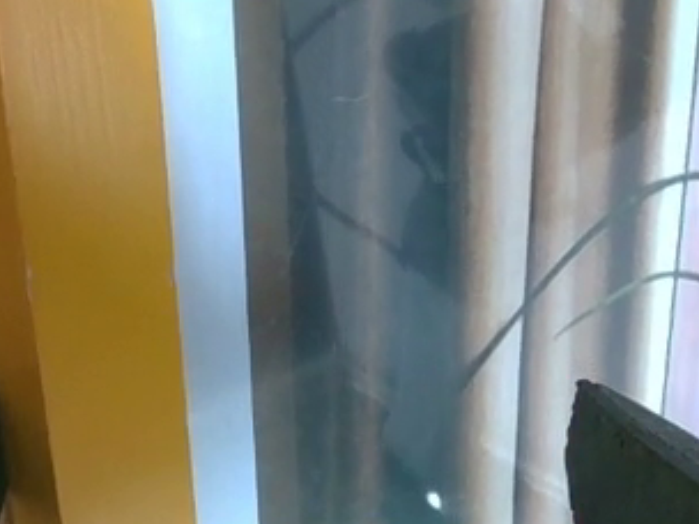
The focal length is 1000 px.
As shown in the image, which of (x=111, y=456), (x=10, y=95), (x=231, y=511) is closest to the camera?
(x=10, y=95)

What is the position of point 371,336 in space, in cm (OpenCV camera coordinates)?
(0.4, 1.3, 17.6)

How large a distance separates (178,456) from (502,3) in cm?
9.6

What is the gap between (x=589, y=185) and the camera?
206 millimetres

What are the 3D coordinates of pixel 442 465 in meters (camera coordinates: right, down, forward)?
(0.018, 0.040, 0.198)

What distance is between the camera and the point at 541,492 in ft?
0.733

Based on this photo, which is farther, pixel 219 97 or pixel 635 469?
pixel 219 97

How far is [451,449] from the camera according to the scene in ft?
0.653

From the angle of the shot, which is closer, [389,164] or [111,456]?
[111,456]

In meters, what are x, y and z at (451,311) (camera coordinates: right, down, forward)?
(0.019, 0.009, 0.189)

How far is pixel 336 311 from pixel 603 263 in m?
0.073

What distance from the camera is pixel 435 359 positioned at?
0.189 m

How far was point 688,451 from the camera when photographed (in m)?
0.116

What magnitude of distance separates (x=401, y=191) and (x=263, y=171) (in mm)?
31

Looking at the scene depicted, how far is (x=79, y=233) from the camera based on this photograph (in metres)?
0.131

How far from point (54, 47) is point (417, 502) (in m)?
0.115

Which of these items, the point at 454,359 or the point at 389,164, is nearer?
the point at 389,164

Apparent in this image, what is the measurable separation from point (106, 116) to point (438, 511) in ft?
0.364

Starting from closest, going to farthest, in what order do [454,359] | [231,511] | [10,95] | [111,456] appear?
[10,95] → [111,456] → [231,511] → [454,359]

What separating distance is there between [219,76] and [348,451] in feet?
0.242

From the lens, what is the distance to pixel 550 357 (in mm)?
212

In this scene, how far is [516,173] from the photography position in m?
0.191

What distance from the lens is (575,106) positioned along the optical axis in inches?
7.79
